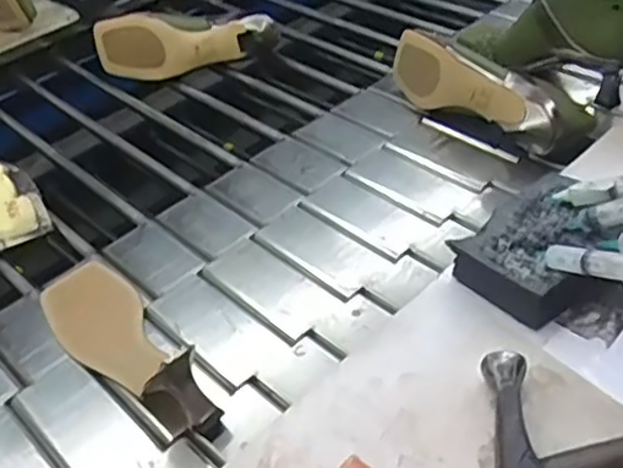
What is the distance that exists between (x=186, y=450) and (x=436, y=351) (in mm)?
191

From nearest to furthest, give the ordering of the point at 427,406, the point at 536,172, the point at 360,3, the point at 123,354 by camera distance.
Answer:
the point at 427,406, the point at 123,354, the point at 536,172, the point at 360,3

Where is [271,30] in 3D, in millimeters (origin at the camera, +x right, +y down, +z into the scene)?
(-53, -265, 932)

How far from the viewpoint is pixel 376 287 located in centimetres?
62.4

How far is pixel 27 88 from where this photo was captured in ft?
3.24

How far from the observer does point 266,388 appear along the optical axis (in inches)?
21.69

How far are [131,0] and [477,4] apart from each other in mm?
521

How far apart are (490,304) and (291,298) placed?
17.6cm

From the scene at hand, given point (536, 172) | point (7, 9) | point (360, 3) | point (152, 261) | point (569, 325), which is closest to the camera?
point (569, 325)

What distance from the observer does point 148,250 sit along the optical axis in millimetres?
677

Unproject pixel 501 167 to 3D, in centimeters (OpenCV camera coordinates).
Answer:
(19.9, -7.0, 75.8)

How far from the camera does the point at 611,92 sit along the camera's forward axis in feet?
2.65

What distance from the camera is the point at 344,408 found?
461 millimetres

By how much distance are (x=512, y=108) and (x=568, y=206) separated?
0.20m

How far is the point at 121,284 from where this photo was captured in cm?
64.3

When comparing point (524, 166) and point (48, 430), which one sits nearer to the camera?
point (48, 430)

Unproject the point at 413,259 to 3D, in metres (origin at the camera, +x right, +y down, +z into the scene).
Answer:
(0.090, 0.022, 0.641)

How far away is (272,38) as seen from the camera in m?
0.94

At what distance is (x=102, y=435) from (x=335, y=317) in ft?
0.67

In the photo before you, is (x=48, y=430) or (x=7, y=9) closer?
(x=48, y=430)

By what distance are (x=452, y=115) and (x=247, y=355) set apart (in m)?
0.36

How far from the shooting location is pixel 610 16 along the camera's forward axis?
75.1 centimetres
